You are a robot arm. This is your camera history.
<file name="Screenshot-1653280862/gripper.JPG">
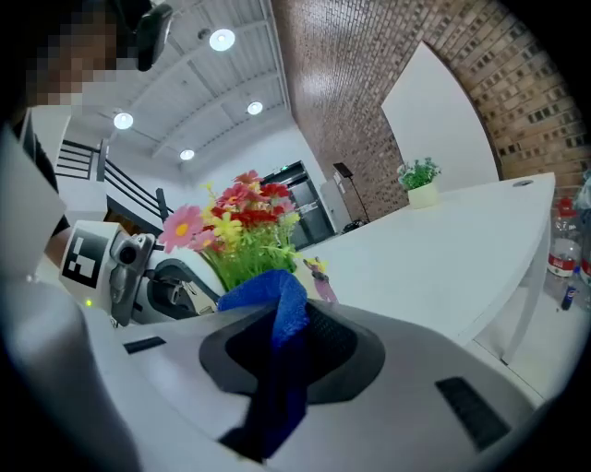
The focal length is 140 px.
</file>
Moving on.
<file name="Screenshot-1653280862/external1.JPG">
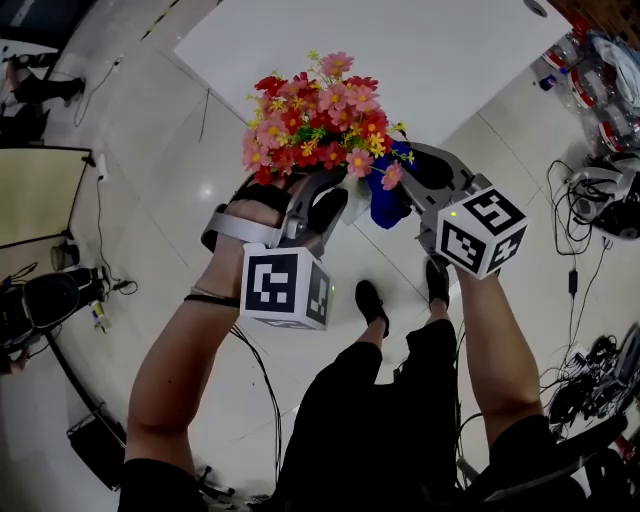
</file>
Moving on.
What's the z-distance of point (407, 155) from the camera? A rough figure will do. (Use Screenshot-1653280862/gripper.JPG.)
About 1.0 metres
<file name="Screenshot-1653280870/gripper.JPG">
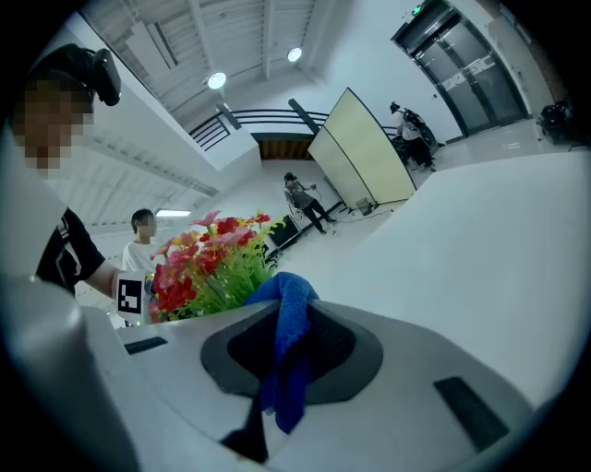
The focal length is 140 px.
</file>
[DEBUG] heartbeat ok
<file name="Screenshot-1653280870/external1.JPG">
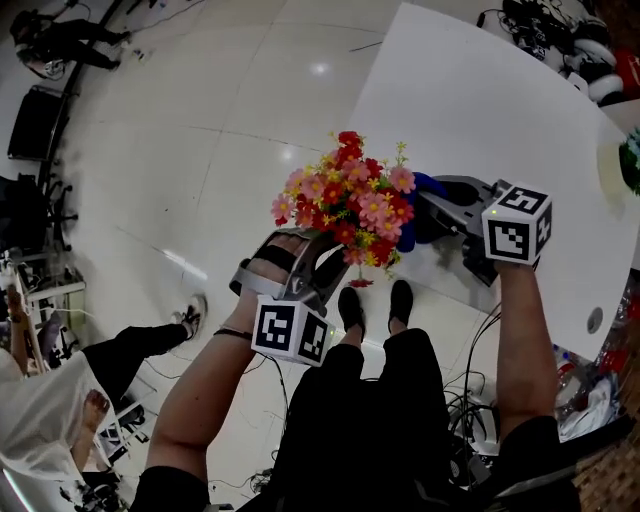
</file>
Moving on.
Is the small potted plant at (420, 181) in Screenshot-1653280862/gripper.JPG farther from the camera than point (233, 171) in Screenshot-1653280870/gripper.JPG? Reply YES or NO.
NO
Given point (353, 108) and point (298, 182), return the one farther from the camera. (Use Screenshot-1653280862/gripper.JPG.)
Point (298, 182)
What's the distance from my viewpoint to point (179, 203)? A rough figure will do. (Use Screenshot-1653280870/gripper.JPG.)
About 2.9 metres
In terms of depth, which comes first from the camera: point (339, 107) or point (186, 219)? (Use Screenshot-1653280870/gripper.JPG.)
Point (339, 107)
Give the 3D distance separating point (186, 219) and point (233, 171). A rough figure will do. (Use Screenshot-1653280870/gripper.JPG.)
About 2.2 metres
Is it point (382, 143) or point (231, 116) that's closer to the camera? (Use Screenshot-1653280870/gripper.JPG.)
Point (382, 143)
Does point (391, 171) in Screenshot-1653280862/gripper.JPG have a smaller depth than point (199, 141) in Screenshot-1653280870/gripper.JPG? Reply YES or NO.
YES
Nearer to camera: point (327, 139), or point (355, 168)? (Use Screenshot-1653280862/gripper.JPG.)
Point (355, 168)
